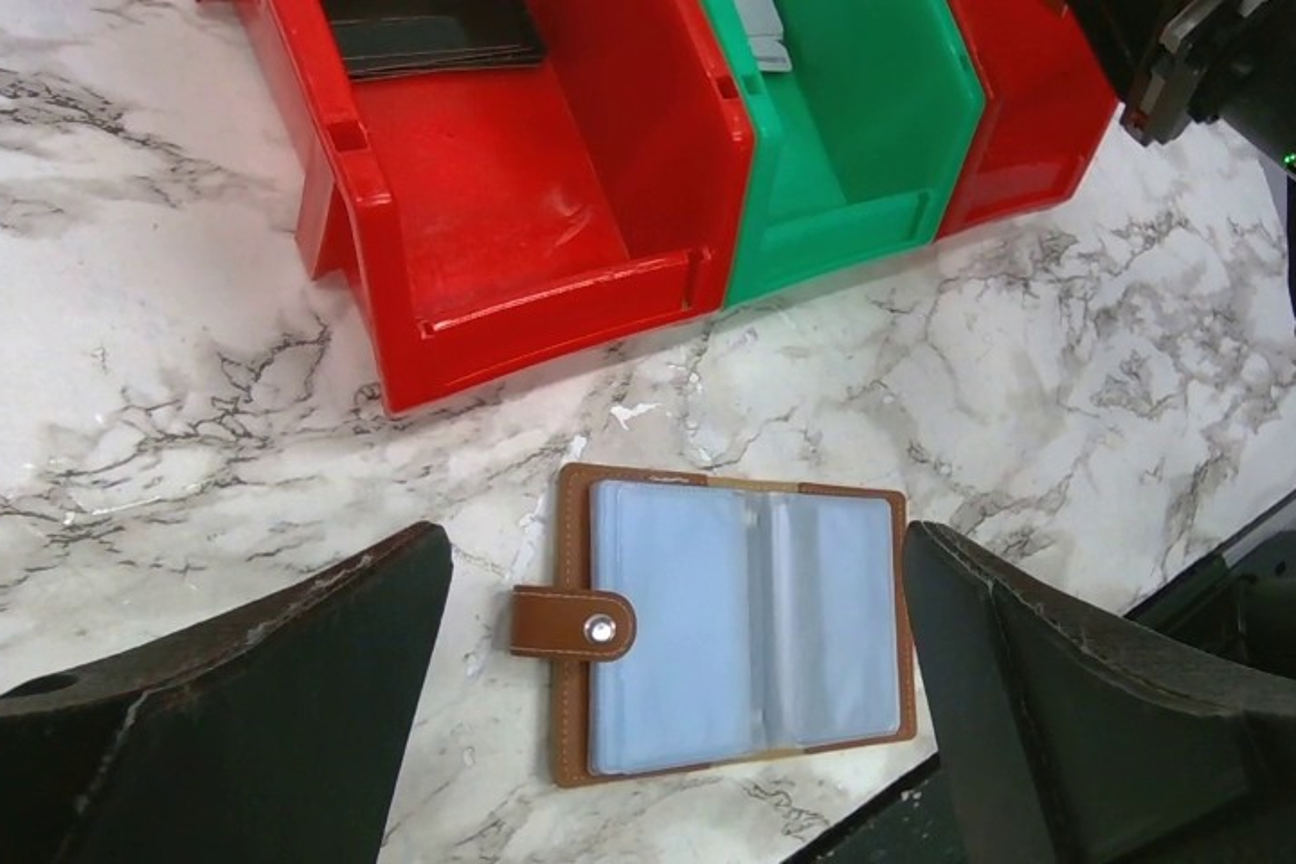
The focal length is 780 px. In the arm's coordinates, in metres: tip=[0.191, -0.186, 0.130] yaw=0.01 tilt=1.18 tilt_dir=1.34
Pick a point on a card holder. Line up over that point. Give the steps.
Card holder: pixel (749, 666)
Going straight down, the gripper lands at: (500, 579)
Offset right in the picture: about 0.087 m
Offset up in the picture: about -0.029 m
Picture right, in the arm's axes = (cos(yaw), sin(yaw)) = (cos(0.01), sin(0.01)) = (1.000, 0.010)
Picture up, in the arm's axes = (-sin(yaw), cos(yaw)) = (-0.010, 1.000)
Move = offset right * picture right + offset up * picture up = 0.087 * (1.000, 0.010) + (-0.029) * (-0.010, 1.000) = (0.087, -0.028) m
Target = tip + move = (0.191, -0.186) + (0.087, -0.028) = (0.278, -0.214) m
Distance to move = sqrt(0.087^2 + (-0.028)^2) = 0.091 m
Lined up before the move (within 0.02 m)? 0.091 >= 0.02, so no
